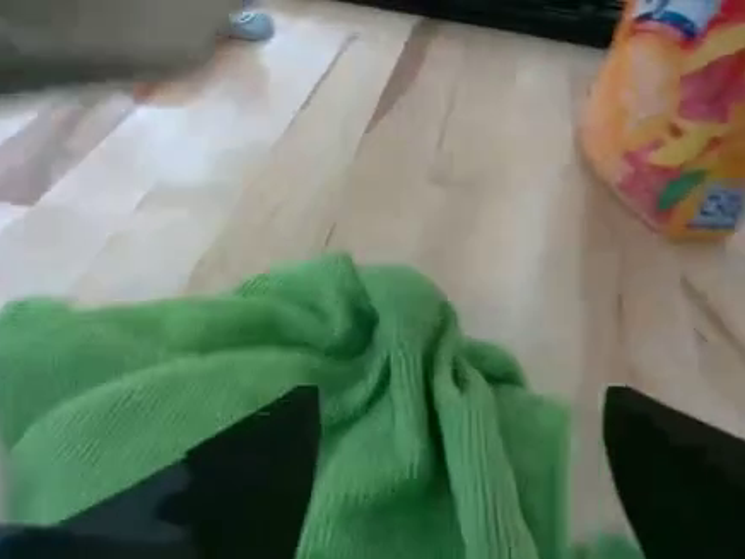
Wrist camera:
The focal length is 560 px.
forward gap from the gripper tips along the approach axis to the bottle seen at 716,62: 0.183 metres
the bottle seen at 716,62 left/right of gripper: right
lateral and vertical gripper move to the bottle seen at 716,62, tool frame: right by 0.131 metres, up by 0.078 metres
